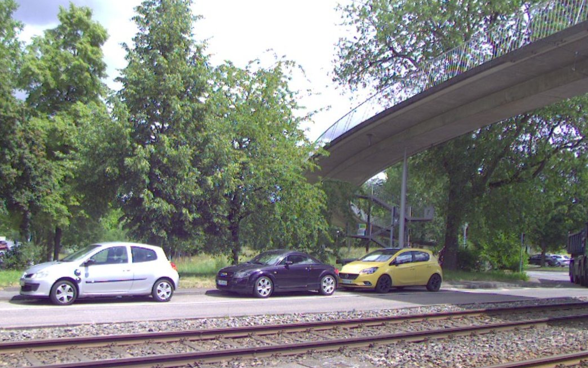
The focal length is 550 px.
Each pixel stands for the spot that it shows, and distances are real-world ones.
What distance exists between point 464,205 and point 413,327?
23639 mm

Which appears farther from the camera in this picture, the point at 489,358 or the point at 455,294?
the point at 455,294

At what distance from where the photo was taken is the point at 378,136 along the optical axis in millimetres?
27291

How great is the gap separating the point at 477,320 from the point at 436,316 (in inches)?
58.4

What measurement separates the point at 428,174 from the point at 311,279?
1733 centimetres

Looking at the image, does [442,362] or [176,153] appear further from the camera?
[176,153]

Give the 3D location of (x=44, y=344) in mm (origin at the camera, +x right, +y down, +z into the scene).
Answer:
(-3412, 2086, 7029)

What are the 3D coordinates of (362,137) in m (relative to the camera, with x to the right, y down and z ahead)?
(3.13, -2.06, 27.43)

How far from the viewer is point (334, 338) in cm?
844

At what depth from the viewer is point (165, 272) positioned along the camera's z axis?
13736mm

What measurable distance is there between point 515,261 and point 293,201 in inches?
799

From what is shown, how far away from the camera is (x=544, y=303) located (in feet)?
50.4

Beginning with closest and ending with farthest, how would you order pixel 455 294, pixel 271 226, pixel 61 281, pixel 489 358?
pixel 489 358 < pixel 61 281 < pixel 455 294 < pixel 271 226

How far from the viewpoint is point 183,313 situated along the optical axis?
384 inches

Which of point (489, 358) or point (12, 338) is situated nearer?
point (12, 338)

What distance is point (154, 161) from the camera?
57.9 feet

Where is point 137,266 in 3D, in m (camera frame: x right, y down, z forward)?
(-3.89, 1.93, 13.30)

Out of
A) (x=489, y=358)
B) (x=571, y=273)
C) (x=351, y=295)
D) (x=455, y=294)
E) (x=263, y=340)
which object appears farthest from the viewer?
(x=571, y=273)

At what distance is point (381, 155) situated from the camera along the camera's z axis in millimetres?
29308

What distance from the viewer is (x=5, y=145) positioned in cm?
2342

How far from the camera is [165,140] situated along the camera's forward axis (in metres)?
17.7

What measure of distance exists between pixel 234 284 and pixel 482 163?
62.7 feet

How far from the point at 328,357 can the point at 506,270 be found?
25477mm
